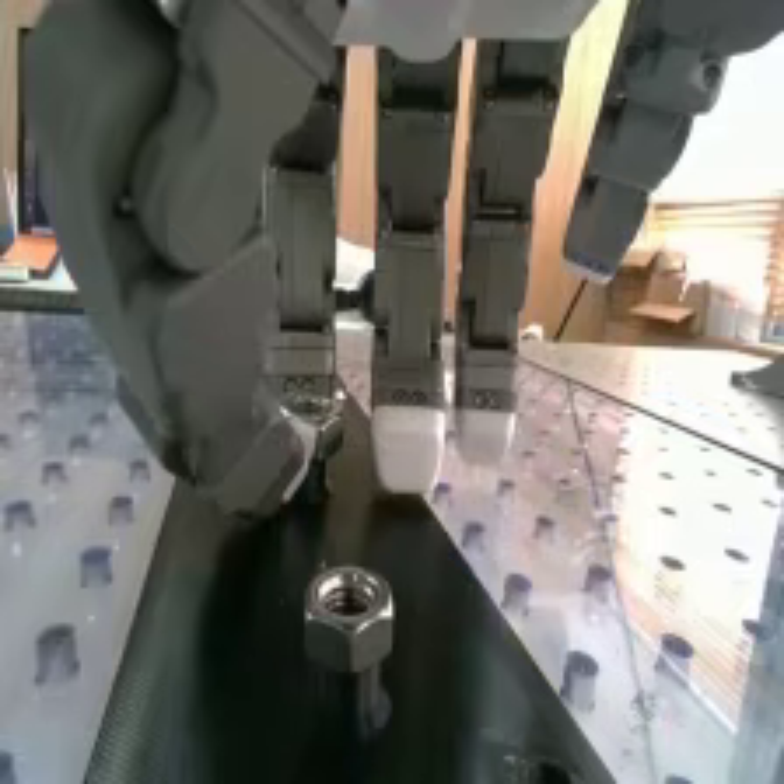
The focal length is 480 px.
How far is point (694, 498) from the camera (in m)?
0.179
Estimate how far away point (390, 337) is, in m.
0.146
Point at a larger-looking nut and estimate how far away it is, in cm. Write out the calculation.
Location: (348, 610)
Edge pixels: (306, 619), (393, 619)
Apparent size = 393 − 306 = 87 px
Physical size ≈ 1.2 cm
Distance from the camera = focal length × physical size / apparent size = 480 × 1.2 / 87 = 6.6 cm
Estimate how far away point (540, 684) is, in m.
0.081
